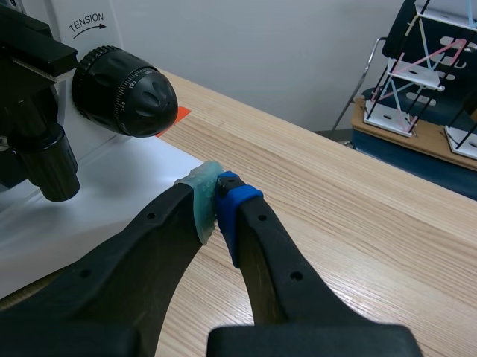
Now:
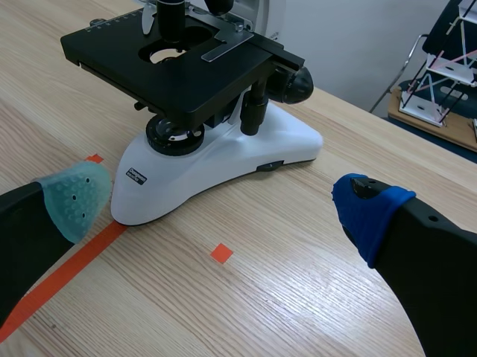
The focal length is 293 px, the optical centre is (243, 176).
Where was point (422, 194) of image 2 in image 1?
[386, 251]
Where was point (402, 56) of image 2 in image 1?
[362, 63]
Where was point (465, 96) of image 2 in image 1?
[433, 101]
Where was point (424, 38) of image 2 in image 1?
[383, 41]
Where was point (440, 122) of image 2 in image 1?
[410, 132]
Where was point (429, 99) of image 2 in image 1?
[395, 107]
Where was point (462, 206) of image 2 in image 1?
[446, 263]
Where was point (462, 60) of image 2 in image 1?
[425, 62]
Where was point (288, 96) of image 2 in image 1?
[126, 124]
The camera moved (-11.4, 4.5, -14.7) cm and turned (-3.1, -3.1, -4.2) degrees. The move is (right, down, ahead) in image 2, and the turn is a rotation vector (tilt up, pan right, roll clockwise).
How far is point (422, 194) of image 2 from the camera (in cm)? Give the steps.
Match in image 1: (386, 251)
Lens distortion: small
Corrected for the turn = (386, 251) rotated by (3.1, 3.1, 4.2) degrees = (399, 247)
Disparity in y = 247 - 194 = 53 px
Pixels from centre = 247 - 176 = 71 px
Depth = (focal length * move down - pixels from centre * move ahead) / disparity = (293 * 4.5 - 71 * (-14.7)) / 53 = (1318.5 - (-1043.7)) / 53 = 2362.2 / 53 = 44.6 cm
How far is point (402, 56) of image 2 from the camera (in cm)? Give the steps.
Match in image 1: (362, 63)
Lens distortion: small
Corrected for the turn = (362, 63) rotated by (3.1, 3.1, 4.2) degrees = (393, 51)
Disparity in x = 393 - 402 = -9 px, too small to triangulate
Estimated depth: about 124.8 cm
